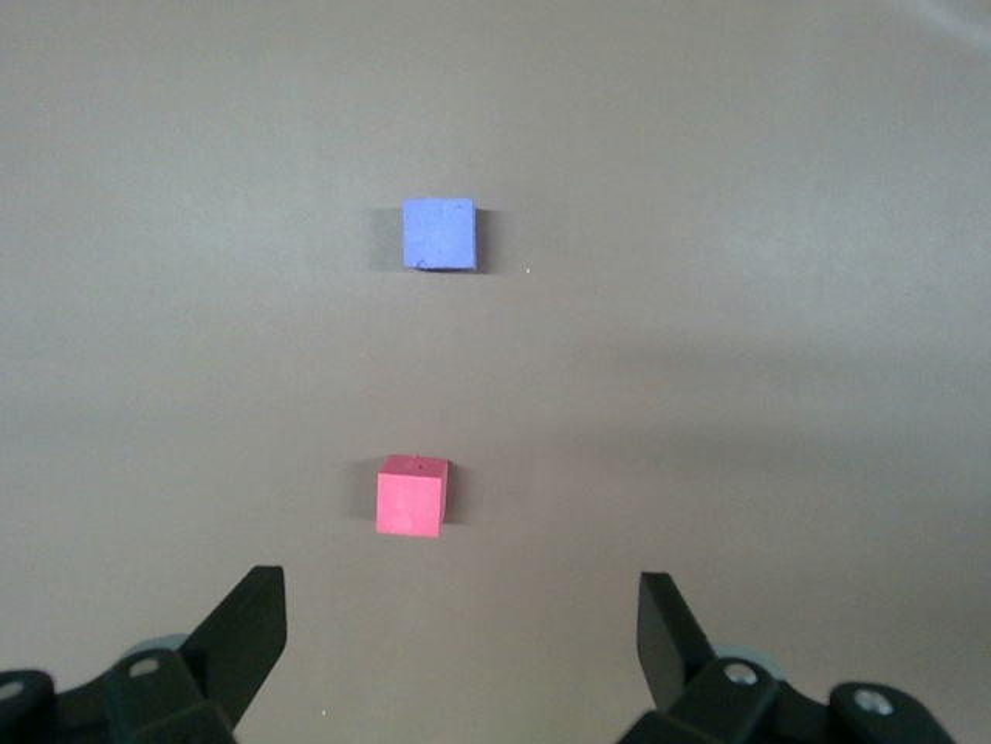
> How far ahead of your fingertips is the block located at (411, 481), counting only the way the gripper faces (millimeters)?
about 393 mm
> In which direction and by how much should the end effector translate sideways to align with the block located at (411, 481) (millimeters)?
left: 74 mm
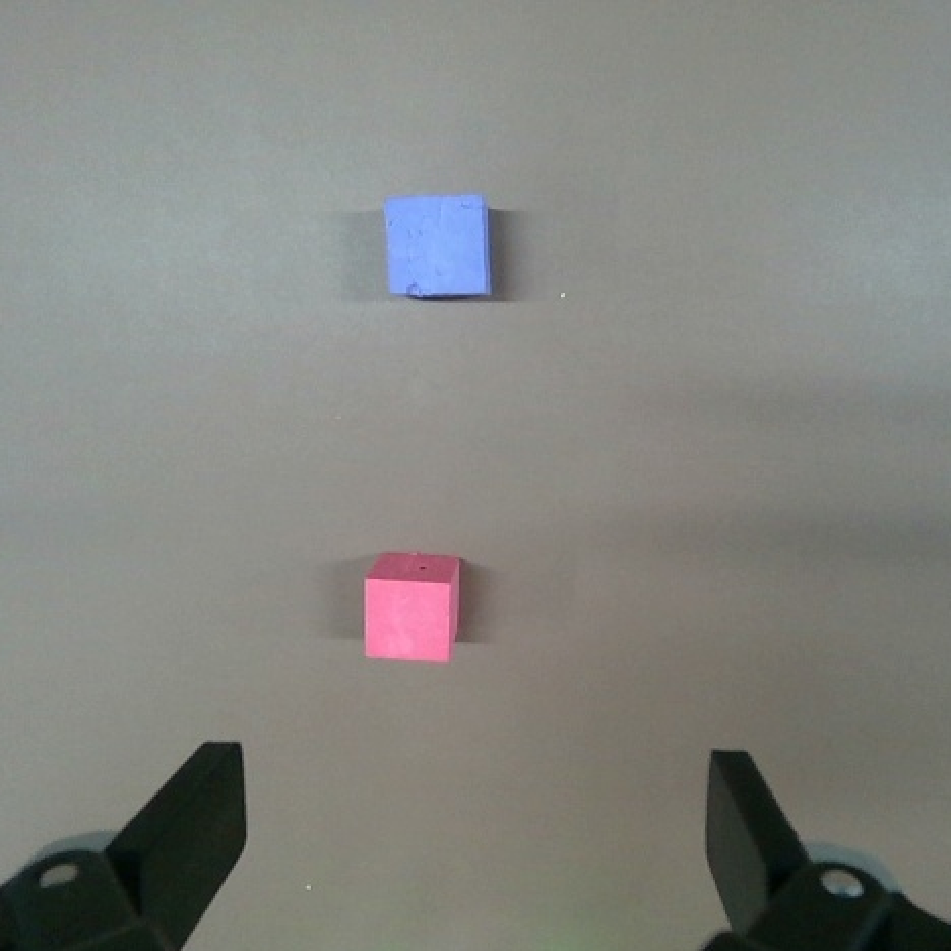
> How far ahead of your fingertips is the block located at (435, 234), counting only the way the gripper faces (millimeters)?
about 344 mm
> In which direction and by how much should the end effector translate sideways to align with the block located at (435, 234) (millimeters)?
left: 47 mm
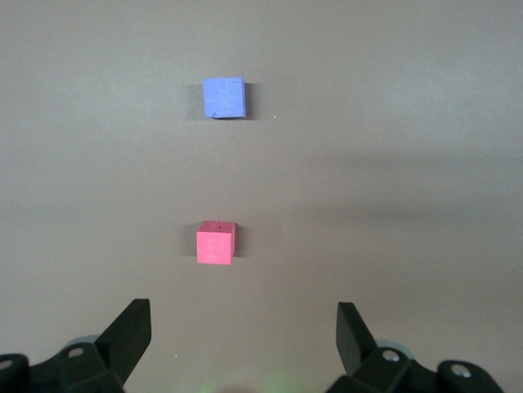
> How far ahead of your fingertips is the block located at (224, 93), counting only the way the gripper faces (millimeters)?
about 347 mm
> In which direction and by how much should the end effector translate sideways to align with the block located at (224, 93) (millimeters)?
left: 52 mm
